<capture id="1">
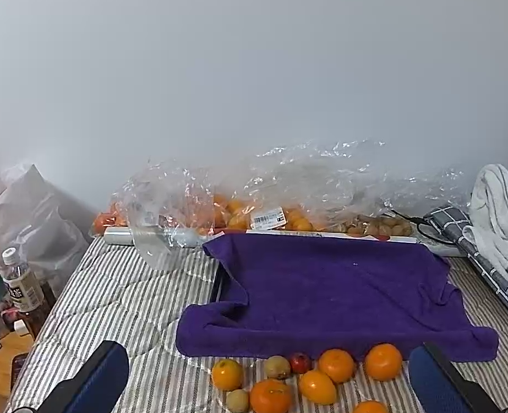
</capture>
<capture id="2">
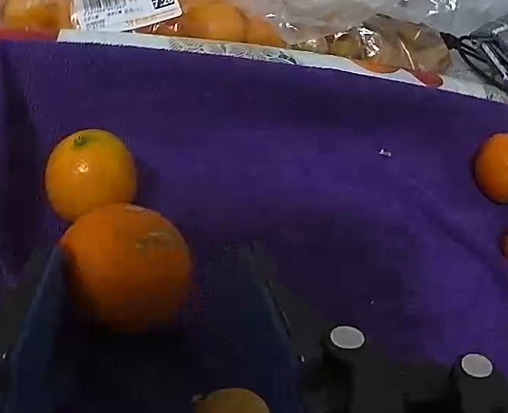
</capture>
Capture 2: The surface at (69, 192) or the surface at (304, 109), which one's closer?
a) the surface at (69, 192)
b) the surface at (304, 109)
a)
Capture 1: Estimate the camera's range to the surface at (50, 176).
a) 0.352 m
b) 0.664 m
b)
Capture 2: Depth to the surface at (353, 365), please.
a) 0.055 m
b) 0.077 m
b)
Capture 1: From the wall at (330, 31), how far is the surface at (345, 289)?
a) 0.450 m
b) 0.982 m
a)
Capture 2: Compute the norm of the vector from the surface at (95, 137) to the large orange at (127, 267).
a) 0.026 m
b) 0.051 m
b)
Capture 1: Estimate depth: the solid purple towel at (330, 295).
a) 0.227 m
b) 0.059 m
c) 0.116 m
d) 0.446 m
d)
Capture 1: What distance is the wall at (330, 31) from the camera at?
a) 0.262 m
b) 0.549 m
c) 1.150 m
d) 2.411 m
b)
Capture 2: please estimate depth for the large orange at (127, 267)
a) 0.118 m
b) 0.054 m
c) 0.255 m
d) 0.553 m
a)
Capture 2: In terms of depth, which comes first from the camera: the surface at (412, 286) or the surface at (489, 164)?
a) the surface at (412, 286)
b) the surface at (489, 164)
a)
